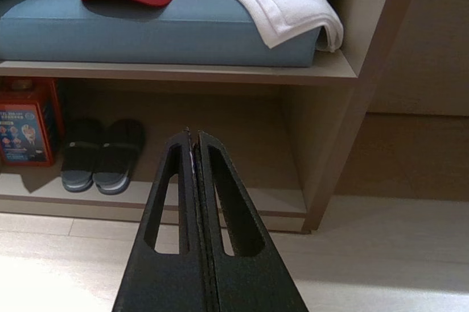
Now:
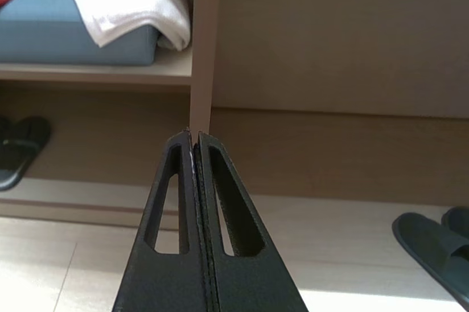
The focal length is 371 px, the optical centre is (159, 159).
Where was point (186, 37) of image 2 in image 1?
[341, 38]
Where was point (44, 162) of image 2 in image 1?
[147, 165]
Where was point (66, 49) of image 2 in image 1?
[228, 50]
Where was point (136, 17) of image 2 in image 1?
[313, 18]
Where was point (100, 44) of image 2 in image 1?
[270, 46]
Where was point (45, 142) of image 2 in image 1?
[143, 145]
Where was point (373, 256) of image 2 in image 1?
out of view
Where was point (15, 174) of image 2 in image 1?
[124, 177]
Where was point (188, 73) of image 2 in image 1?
[352, 74]
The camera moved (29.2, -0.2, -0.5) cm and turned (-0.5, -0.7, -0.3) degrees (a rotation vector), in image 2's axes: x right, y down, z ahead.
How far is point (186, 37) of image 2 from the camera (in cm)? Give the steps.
Same point in image 1: (341, 38)
Lens distortion: small
Without the rotation = (341, 38) rotated by (0.5, 0.7, 0.3) degrees = (348, 35)
Disparity in x = 348 − 186 = 162 px
Pixels from centre = 348 − 159 = 189 px
Depth = (focal length × move right − pixels from centre × move ahead) / disparity = (371 × 29.2 − 189 × (-0.5)) / 162 = (10833.2 − (-94.5)) / 162 = 10927.7 / 162 = 67.5 cm
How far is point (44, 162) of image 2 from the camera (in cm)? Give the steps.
Same point in image 1: (147, 165)
Lens distortion: small
Without the rotation = (147, 165) rotated by (0.5, 0.7, 0.3) degrees = (152, 162)
Disparity in x = 152 − 44 = 108 px
Pixels from centre = 152 − 159 = -7 px
Depth = (focal length × move right − pixels from centre × move ahead) / disparity = (371 × 29.2 − (-7) × (-0.5)) / 108 = (10833.2 − 3.5) / 108 = 10829.7 / 108 = 100.3 cm
